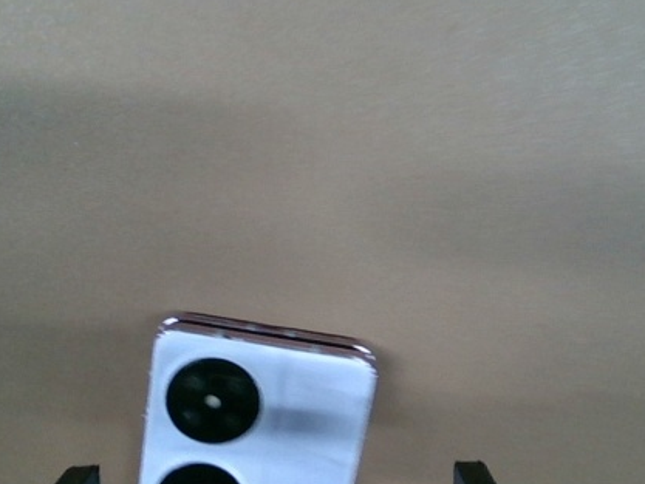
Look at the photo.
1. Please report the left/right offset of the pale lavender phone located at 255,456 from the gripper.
left: 1.0 centimetres
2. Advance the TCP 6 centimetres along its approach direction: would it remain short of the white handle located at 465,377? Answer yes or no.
no white handle in this image
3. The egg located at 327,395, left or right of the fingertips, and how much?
no egg in this image
